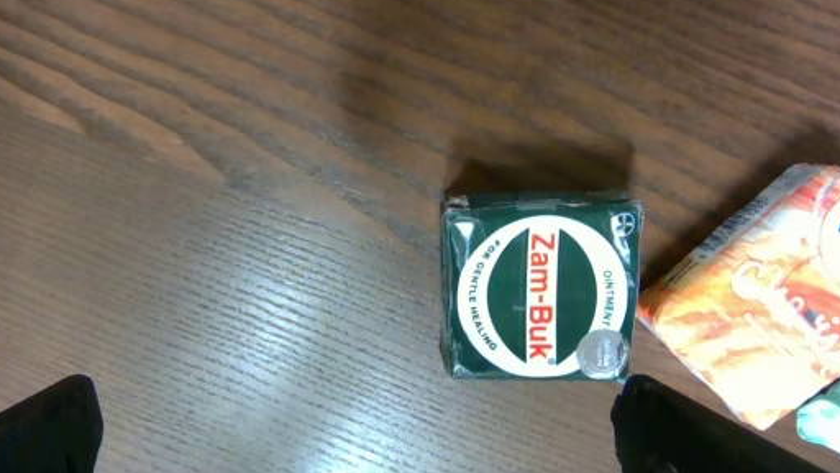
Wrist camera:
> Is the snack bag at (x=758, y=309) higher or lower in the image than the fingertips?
Higher
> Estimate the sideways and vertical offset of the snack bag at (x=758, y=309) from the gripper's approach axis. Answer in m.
Right: 0.129 m / down: 0.027 m
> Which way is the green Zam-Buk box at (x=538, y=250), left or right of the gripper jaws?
Right
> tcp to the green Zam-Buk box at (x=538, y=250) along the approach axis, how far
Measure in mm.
Roughly 80 mm
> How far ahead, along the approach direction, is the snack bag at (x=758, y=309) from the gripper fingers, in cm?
Roughly 6.7 cm
